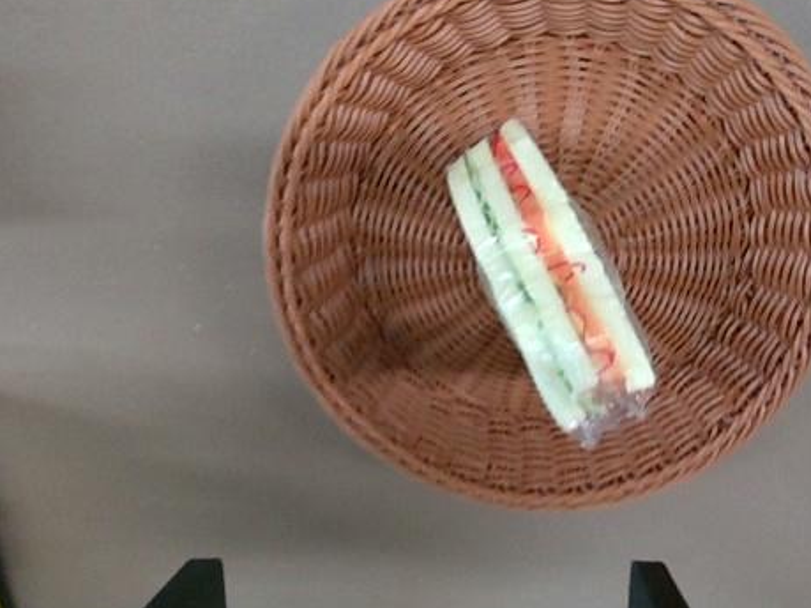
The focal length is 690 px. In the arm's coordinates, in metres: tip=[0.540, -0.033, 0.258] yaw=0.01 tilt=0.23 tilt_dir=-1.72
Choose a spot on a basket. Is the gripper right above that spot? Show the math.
Basket: pixel (709, 149)
Going straight down, the gripper lands at: (474, 279)
Error right in the picture: about 0.124 m
Error up in the picture: about 0.069 m
Picture right, in the arm's axes = (cos(yaw), sin(yaw)) = (cos(0.01), sin(0.01)) = (1.000, 0.010)
Picture up, in the arm's axes = (-sin(yaw), cos(yaw)) = (-0.010, 1.000)
Move = error right * picture right + error up * picture up = 0.124 * (1.000, 0.010) + 0.069 * (-0.010, 1.000) = (0.123, 0.070) m
Goal = tip + move = (0.540, -0.033) + (0.123, 0.070) = (0.663, 0.037) m
Length of the move = sqrt(0.123^2 + 0.070^2) = 0.142 m
Lined up (within 0.02 m)? 0.142 >= 0.02, so no
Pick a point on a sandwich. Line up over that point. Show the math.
Sandwich: pixel (550, 280)
Going straight down, the gripper lands at: (474, 279)
Error right in the picture: about 0.037 m
Error up in the picture: about 0.022 m
Picture right, in the arm's axes = (cos(yaw), sin(yaw)) = (cos(0.01), sin(0.01)) = (1.000, 0.010)
Picture up, in the arm's axes = (-sin(yaw), cos(yaw)) = (-0.010, 1.000)
Move = error right * picture right + error up * picture up = 0.037 * (1.000, 0.010) + 0.022 * (-0.010, 1.000) = (0.037, 0.022) m
Goal = tip + move = (0.540, -0.033) + (0.037, 0.022) = (0.577, -0.011) m
Length of the move = sqrt(0.037^2 + 0.022^2) = 0.043 m
Lined up already (within 0.02 m)? 0.043 >= 0.02, so no
